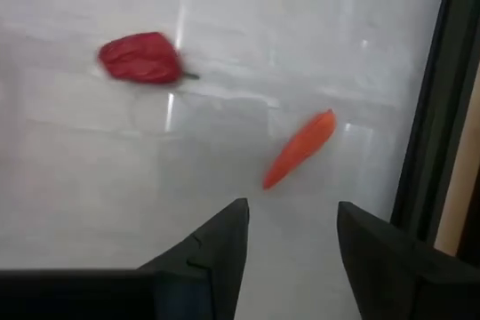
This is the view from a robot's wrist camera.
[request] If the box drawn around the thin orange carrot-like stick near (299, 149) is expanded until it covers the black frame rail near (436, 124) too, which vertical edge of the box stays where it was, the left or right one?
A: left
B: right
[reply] A
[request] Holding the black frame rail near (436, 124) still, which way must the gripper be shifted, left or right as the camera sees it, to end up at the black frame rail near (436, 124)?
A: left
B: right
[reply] B
